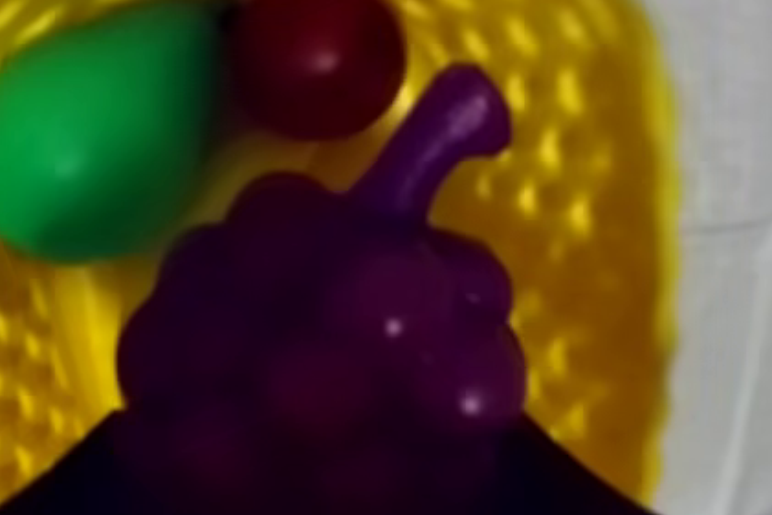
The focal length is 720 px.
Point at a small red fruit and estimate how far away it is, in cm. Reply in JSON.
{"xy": [318, 50], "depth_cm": 17.2}
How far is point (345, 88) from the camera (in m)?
0.178
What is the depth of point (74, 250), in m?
0.174
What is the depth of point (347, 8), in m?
0.172
